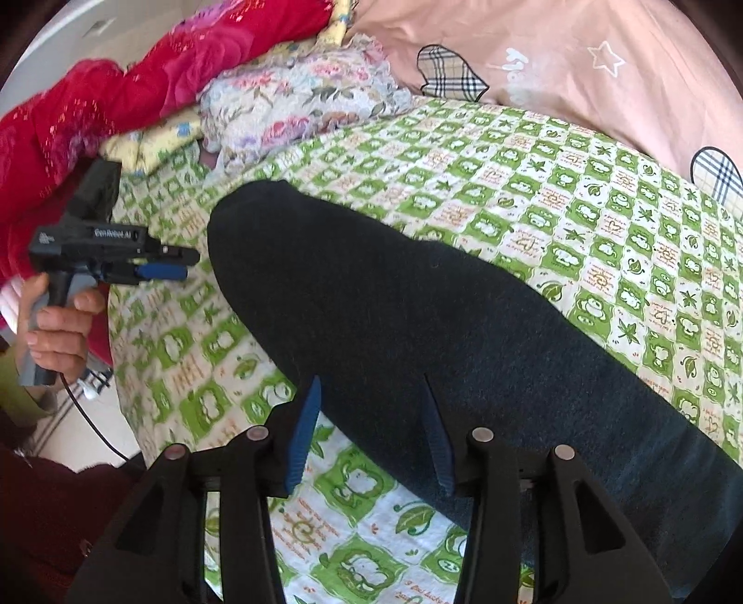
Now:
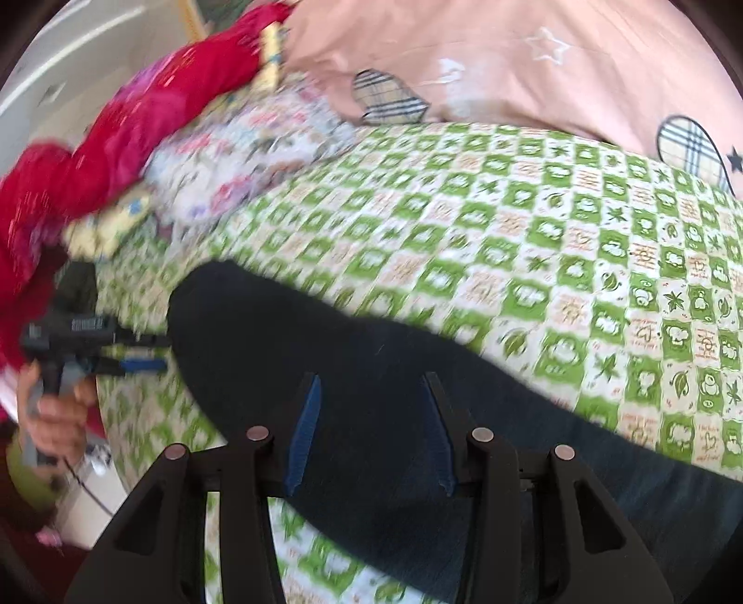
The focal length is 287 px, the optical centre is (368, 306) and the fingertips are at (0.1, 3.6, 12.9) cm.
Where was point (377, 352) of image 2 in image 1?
[434, 266]
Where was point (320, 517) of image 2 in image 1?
[350, 428]
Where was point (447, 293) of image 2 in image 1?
[493, 240]
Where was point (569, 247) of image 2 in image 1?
[602, 230]
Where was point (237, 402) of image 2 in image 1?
[273, 307]
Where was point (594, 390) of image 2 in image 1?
[617, 346]
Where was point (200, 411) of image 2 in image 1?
[230, 314]
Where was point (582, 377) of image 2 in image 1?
[608, 333]
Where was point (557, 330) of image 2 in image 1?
[588, 290]
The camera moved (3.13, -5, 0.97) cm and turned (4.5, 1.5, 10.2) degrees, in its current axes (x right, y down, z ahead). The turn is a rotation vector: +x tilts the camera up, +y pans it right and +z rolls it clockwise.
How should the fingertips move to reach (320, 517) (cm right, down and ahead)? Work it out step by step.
Same point in image 1: (350, 428)
Lens distortion: too large to triangulate
Depth ≈ 14.9 cm
Right of the camera ≈ -3.1 cm
Down from the camera ≈ 13.9 cm
Offset = (right, down, depth) - fingertips = (-3.1, 13.9, 14.9) - (0.1, 3.6, 12.9) = (-3.2, 10.3, 2.0) cm
Would closing now pinch that exact spot? no
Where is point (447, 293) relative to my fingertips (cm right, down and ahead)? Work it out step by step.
Same point in image 1: (493, 240)
Lens distortion: too large to triangulate
Depth ≈ 24.4 cm
Right of the camera ≈ 6.9 cm
Down from the camera ≈ -1.1 cm
Offset = (right, down, depth) - fingertips = (6.9, -1.1, 24.4) - (0.1, 3.6, 12.9) = (6.8, -4.7, 11.5) cm
Would closing now pinch that exact spot? no
